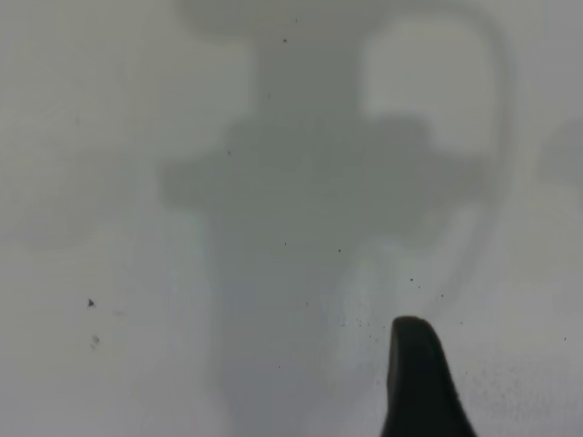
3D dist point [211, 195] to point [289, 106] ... 0.06 m
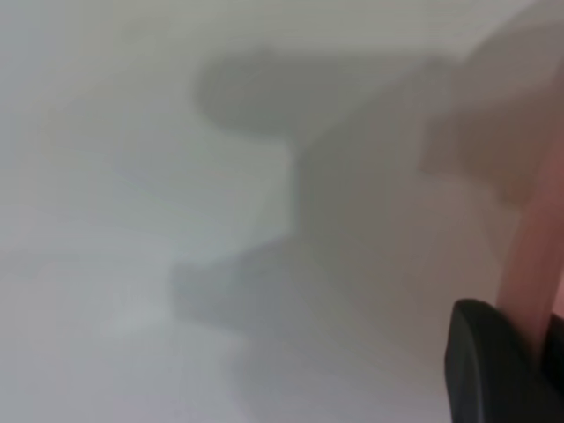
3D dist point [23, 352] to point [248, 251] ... 0.10 m
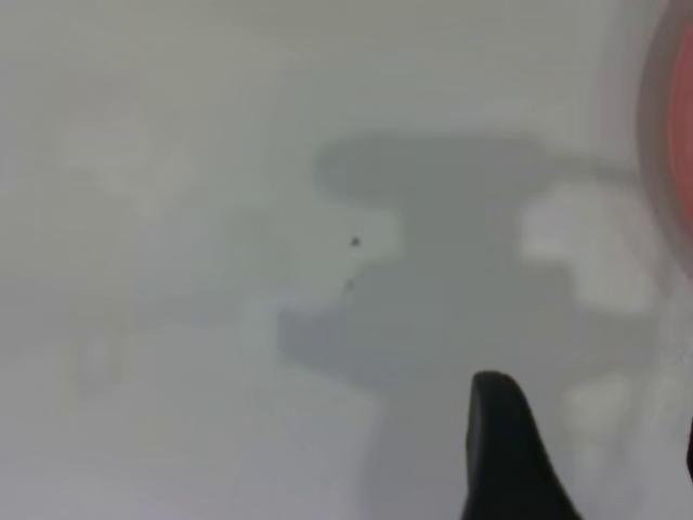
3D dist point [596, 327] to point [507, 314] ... 0.04 m
